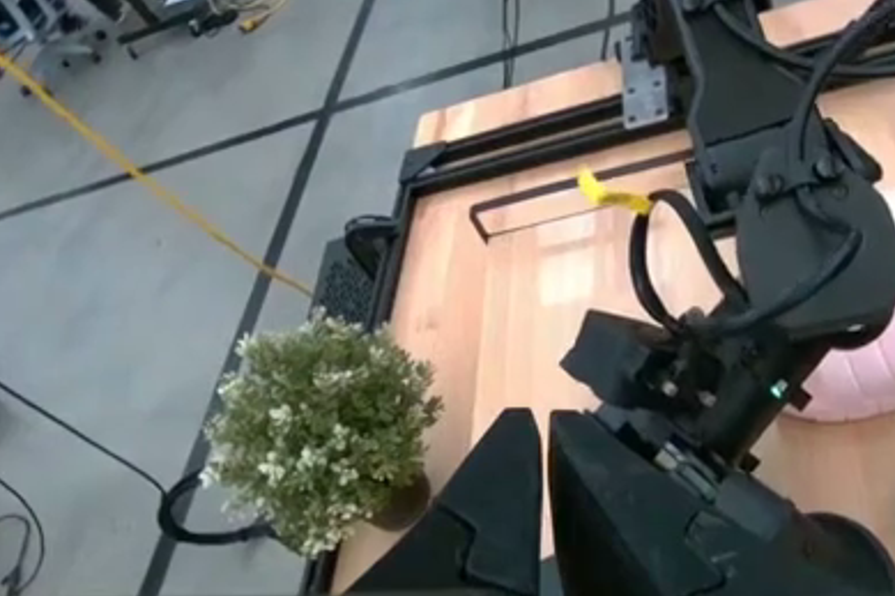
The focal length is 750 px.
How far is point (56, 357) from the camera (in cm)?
271.4
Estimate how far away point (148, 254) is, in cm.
292.0
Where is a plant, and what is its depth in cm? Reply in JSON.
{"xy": [323, 419], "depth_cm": 52.7}
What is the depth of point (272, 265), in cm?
255.3
